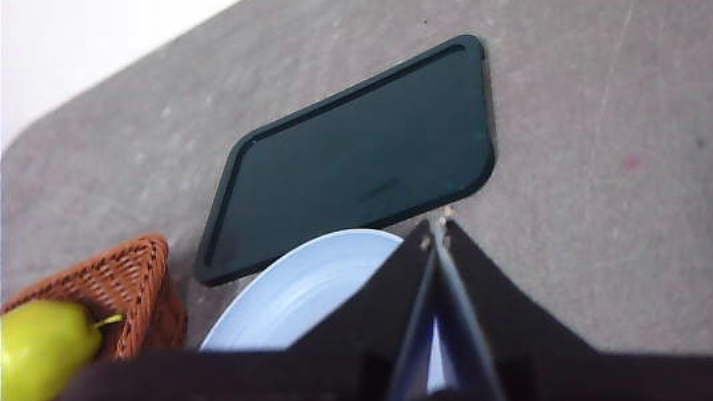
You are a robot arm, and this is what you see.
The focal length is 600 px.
**For a person standing where the camera is and facing the same way, which hand, right or left, is nearer to the wicker basket at column 125, row 280?**
left

**If you stood opposite the camera facing the lens, which side is the wicker basket at column 125, row 280 on, right or left?**
right

